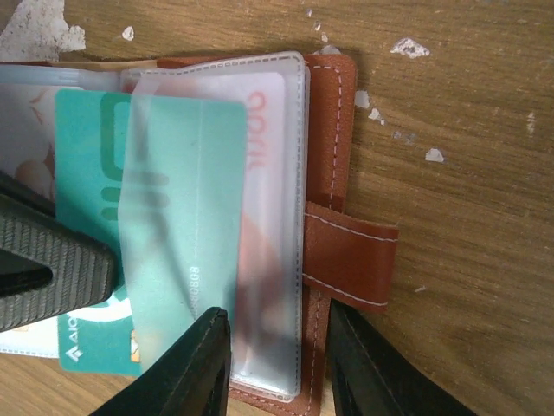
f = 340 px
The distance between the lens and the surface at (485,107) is 78 millimeters.
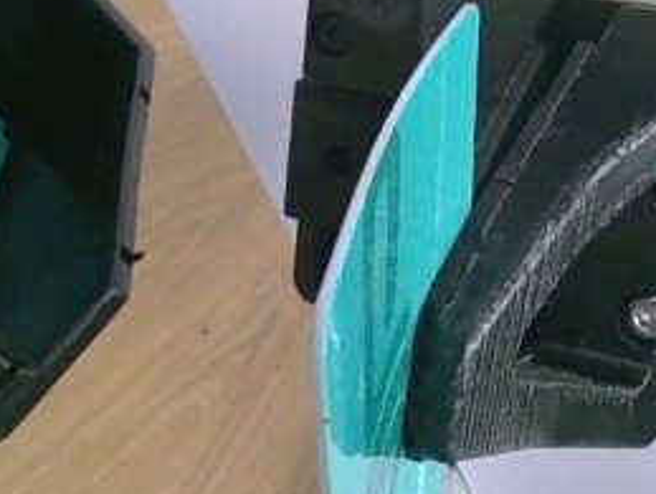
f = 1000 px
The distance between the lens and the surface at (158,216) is 542 millimeters.
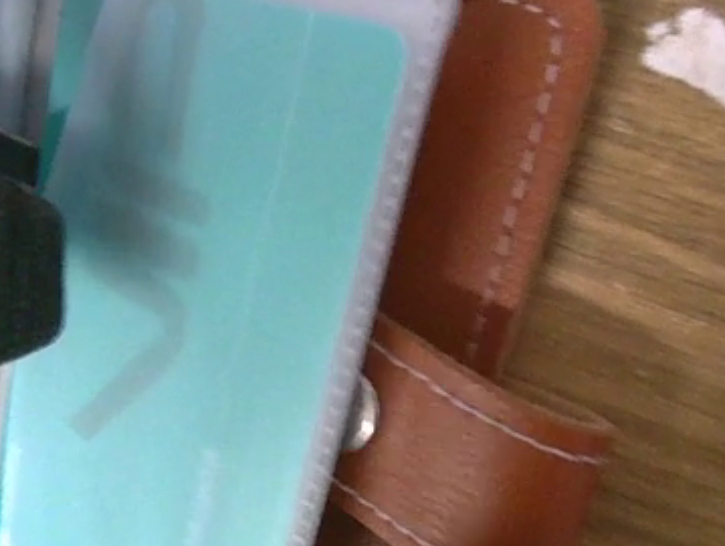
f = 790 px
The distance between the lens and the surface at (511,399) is 76 millimeters.
